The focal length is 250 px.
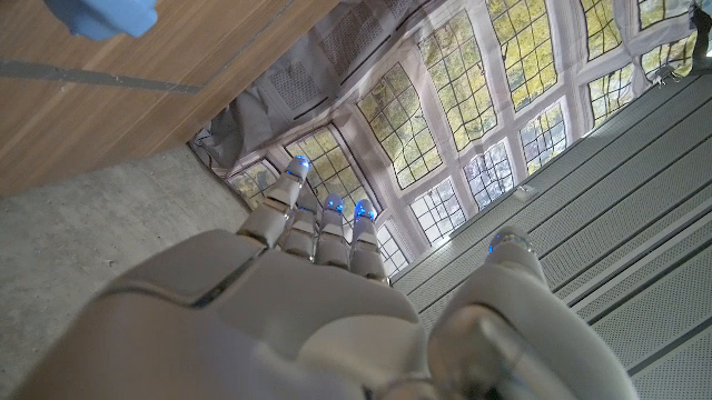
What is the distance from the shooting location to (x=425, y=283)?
1.857 meters

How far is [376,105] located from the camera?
749mm

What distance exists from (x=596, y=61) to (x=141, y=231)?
1.354 meters

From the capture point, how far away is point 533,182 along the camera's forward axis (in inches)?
75.01

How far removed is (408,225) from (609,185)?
58.55 inches

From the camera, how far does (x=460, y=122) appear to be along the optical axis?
2.648ft

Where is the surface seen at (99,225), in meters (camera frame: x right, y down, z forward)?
(-0.442, 0.026, 0.419)

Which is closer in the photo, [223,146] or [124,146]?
[124,146]

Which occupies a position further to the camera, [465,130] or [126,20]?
[465,130]

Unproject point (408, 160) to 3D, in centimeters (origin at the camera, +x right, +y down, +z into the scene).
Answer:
(16.2, -14.8, 82.5)

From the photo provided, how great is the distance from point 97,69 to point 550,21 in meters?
1.049

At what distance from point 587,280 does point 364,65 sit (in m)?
1.438

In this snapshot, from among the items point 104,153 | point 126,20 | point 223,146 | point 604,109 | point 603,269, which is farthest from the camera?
point 603,269

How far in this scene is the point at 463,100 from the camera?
77.6 cm

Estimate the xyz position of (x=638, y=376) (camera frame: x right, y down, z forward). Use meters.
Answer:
(1.217, 0.680, 1.085)

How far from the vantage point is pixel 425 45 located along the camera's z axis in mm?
695

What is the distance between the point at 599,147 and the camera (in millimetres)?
1757

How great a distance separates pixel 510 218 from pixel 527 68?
126.7 cm

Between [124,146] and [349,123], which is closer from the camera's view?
[124,146]

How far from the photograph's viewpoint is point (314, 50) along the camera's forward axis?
2.386ft

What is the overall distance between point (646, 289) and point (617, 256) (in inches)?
7.49

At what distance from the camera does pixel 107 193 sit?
1.523 feet

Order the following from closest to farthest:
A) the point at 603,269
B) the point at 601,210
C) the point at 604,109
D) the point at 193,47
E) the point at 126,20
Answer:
the point at 126,20
the point at 193,47
the point at 604,109
the point at 603,269
the point at 601,210
